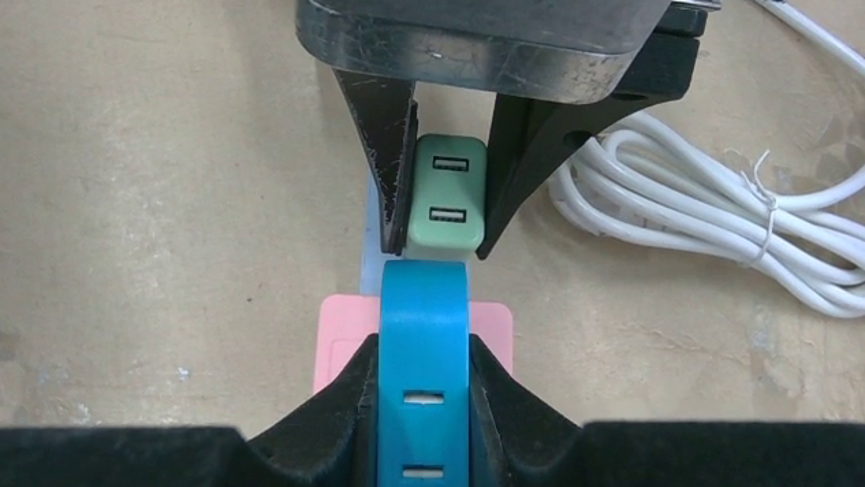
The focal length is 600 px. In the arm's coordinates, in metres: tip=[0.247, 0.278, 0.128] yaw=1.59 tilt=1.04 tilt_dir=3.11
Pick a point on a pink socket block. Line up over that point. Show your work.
Pink socket block: pixel (347, 316)
Spot straight below the gripper: (425, 340)
Offset right in the image ~ -0.021 m
Offset up in the image ~ 0.009 m
Image right, in the arm's axes = (cos(yaw), sin(yaw)) = (cos(1.59), sin(1.59)) = (-0.019, 1.000)
Image up, in the arm's axes = (-sin(yaw), cos(yaw)) = (-1.000, -0.019)
Move = offset right * image right + offset up * image up = -0.021 * (-0.019, 1.000) + 0.009 * (-1.000, -0.019) = (-0.009, -0.021) m
Target = tip + move = (0.247, 0.278) + (-0.009, -0.021) = (0.238, 0.257) m
Length of the move = sqrt((-0.009)**2 + (-0.021)**2) = 0.023 m
Lined up before moving (within 0.02 m)? 0.023 >= 0.02, so no
